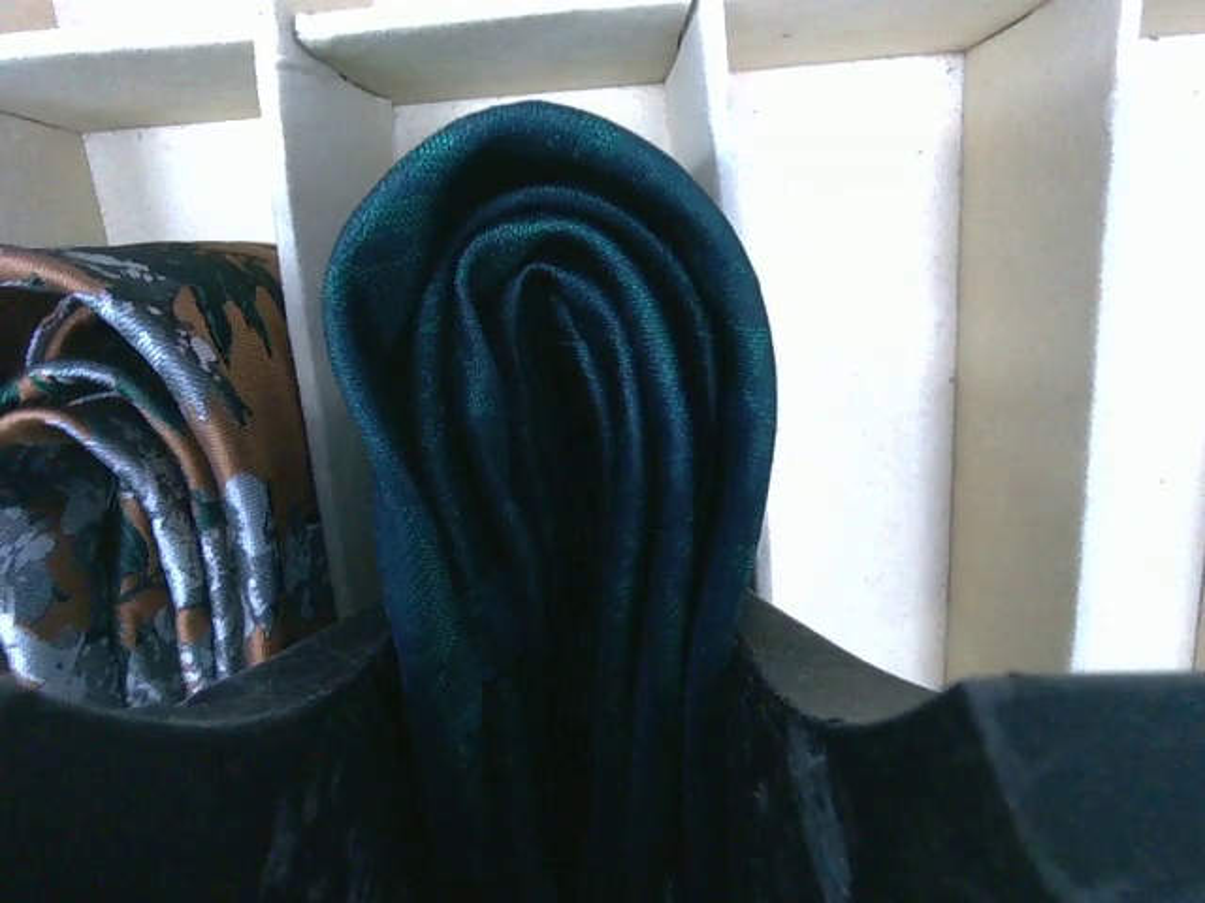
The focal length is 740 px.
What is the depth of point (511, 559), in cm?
9.4
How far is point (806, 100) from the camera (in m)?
0.143
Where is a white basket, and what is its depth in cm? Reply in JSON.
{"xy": [961, 183], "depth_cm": 14.7}
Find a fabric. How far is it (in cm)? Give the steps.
Location: (550, 333)
Edge pixels: (377, 551), (770, 470)
Size in pixels = √((770 − 377)² + (551 − 470)²) = 401 px
True size ≈ 4.8 cm
Distance = focal length × true size / size in pixels = 740 × 4.8 / 401 = 8.9 cm
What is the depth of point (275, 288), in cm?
11.0
